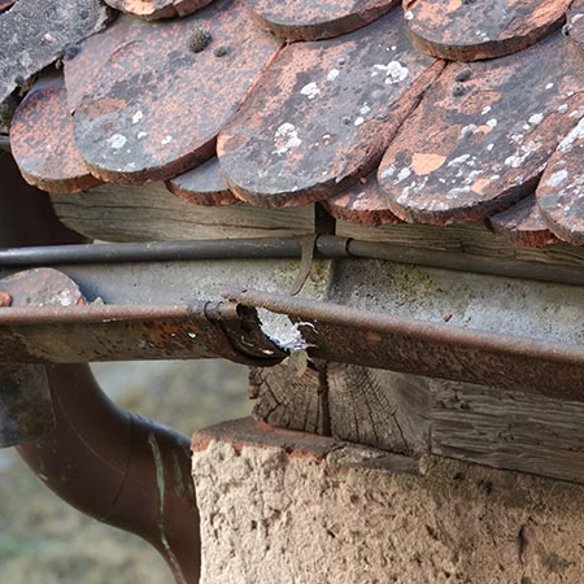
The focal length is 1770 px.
Input: Between the weathered wooden plank near (170, 217) and the terracotta roof tile near (323, 114), how far is it in feet?
Output: 1.0 feet
Input: Tell me how far into the scene the terracotta roof tile near (323, 114) sits, measured from the camera. (in feet)
Output: 4.9 feet
